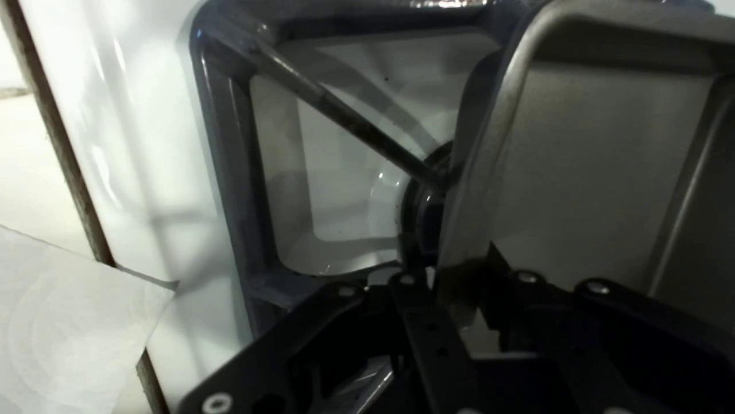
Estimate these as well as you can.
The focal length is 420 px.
Question: Depth estimate for the burner cap near 428,218, please. Say it as you would aloud.
Answer: Twenty-two centimetres.

Question: the spot at 252,353 vs the spot at 540,149, which is further away
Answer: The spot at 540,149.

Question: Give me the range from the camera to the spot at 304,293. Say it as you would aloud.
Answer: Eighteen centimetres.

Question: Which is the far one, the spot at 267,244 or the spot at 102,104?
Answer: The spot at 267,244.

Question: I'd like to know the distance between the spot at 102,104 and the burner cap near 428,218. Say it as you would aloud.
Answer: Fifteen centimetres.

Question: distance between the spot at 255,310 and the spot at 252,353? Say it as you would aloud.
Answer: Ten centimetres.

Question: Is the spot at 487,28 less than 10 centimetres out from the lens? Write 1 for yes and 0 for no.
Answer: 0

